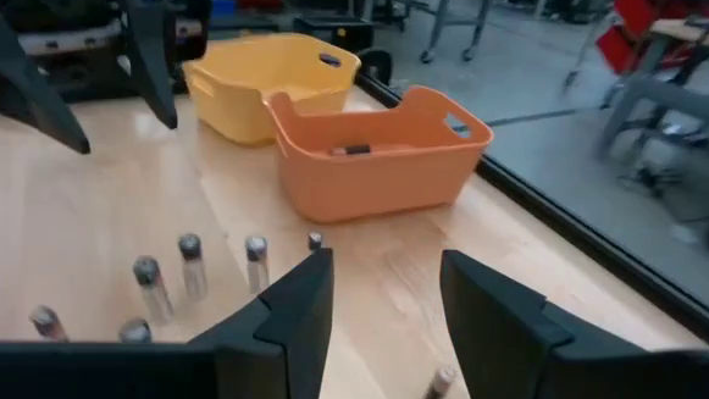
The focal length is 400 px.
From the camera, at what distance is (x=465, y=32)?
4765 mm

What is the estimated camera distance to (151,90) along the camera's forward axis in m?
0.237

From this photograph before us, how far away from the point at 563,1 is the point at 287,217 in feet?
20.539

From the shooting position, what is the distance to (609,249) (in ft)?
1.185

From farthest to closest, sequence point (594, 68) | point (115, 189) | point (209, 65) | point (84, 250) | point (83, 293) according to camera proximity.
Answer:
point (594, 68) > point (209, 65) > point (115, 189) > point (84, 250) > point (83, 293)

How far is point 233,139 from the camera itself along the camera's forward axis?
45.0 centimetres

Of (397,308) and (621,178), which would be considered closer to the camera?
(397,308)

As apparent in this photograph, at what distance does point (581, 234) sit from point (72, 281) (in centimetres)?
43.0

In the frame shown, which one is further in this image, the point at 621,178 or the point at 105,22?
the point at 621,178

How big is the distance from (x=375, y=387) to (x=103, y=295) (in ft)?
0.640

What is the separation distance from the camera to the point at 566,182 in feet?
7.393

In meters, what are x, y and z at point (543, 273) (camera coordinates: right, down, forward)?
(0.167, 0.066, 0.352)

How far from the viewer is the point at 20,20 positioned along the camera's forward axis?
21.2cm

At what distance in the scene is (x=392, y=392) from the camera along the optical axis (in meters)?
0.247

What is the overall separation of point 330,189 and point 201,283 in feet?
0.400

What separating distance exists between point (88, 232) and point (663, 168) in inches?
121.75

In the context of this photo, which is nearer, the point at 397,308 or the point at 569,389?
the point at 569,389

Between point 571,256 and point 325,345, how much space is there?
35.5cm

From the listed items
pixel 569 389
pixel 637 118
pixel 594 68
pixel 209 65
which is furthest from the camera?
pixel 594 68

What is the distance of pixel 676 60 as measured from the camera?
92.66 inches

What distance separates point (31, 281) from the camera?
0.274 meters

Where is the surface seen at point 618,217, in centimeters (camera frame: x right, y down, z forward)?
(135.2, 9.3, 202.9)

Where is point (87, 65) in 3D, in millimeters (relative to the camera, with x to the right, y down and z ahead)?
(-171, -86, 251)
